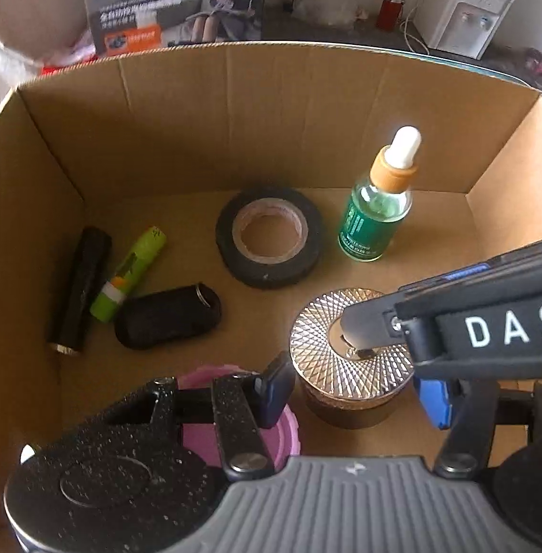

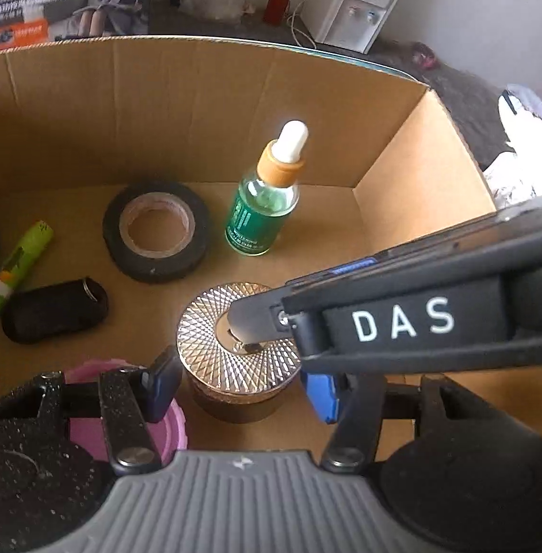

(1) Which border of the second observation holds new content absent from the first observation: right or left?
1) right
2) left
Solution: 1
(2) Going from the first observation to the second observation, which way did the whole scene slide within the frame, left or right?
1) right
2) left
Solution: 2
